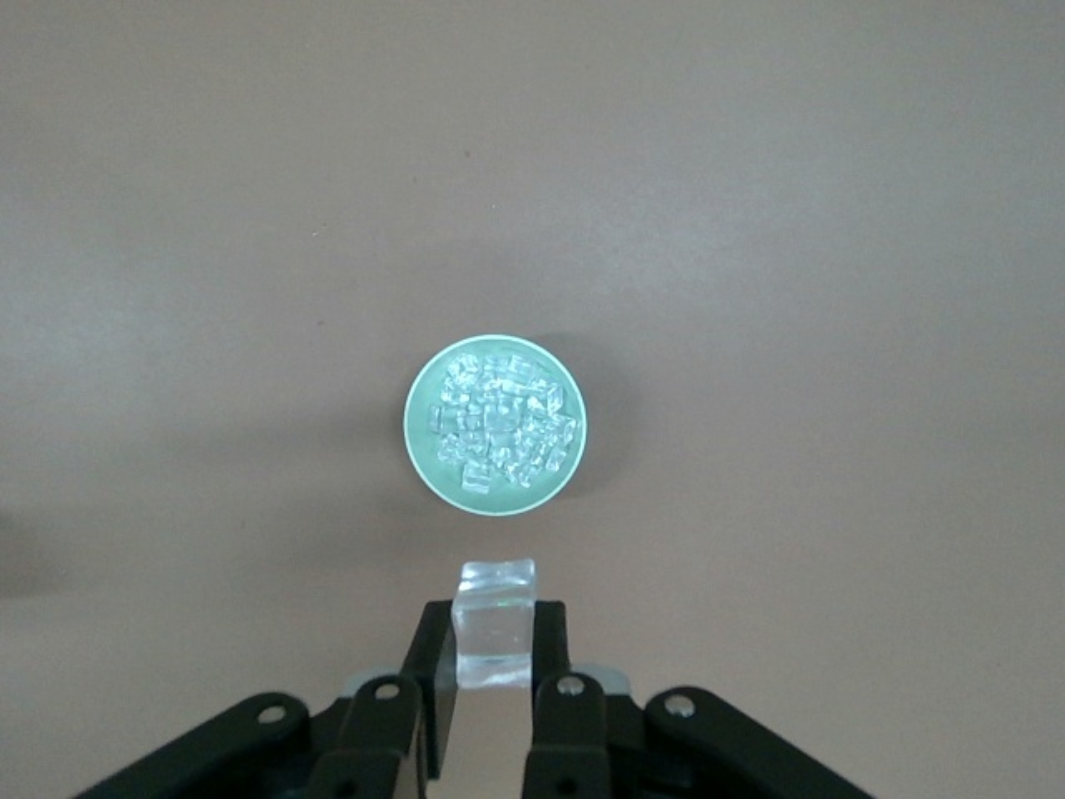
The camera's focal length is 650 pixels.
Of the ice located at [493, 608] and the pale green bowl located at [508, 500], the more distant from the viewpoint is the pale green bowl.
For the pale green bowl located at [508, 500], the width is 5.3 inches.
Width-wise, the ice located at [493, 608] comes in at 0.7 inches.
